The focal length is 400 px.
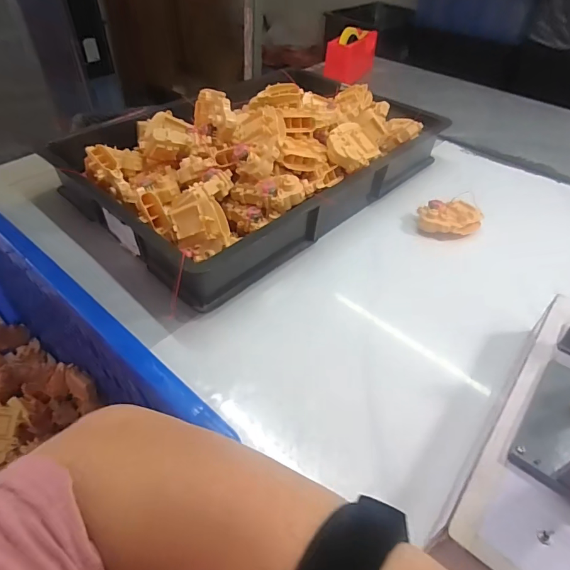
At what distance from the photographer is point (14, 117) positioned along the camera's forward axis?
4.897ft

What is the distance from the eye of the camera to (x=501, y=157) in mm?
849

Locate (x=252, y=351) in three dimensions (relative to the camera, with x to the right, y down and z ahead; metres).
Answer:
(-0.039, 0.080, 0.490)

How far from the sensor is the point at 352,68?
1.088 metres

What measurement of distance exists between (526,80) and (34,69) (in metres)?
2.112

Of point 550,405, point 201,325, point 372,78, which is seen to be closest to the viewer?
point 550,405

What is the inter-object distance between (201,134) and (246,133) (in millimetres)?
72

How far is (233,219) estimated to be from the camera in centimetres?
56.7

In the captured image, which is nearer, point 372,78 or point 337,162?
point 337,162

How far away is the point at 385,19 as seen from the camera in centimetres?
225.0

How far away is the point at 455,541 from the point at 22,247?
60.7 centimetres

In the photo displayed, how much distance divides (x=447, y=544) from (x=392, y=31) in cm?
237.4

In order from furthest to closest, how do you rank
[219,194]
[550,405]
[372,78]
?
[372,78] > [219,194] > [550,405]

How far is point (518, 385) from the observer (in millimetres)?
383

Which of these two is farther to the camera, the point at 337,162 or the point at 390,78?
the point at 390,78

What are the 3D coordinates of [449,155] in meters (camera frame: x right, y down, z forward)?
(0.336, -0.264, 0.825)

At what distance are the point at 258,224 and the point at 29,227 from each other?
34.4cm

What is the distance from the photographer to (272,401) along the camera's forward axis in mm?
439

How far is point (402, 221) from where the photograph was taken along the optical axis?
0.677 metres

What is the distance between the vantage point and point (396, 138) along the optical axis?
0.693 m

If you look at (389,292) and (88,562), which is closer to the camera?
(88,562)

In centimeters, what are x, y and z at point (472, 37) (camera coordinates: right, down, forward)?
(90.8, -120.0, 196.2)

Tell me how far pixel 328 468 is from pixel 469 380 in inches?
7.62
